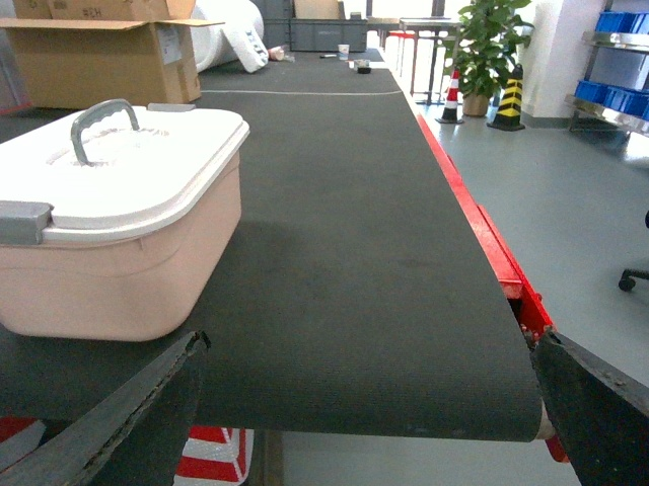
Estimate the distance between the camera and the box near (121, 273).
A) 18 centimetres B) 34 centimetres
B

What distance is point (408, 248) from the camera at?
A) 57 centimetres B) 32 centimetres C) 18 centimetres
A

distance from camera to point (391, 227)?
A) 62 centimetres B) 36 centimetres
A

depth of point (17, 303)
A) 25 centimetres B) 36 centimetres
B

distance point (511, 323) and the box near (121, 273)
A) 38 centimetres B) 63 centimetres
A

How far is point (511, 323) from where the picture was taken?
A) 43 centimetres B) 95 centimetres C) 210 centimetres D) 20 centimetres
A

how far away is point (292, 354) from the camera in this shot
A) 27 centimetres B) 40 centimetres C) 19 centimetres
B

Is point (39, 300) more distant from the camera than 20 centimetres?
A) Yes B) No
A

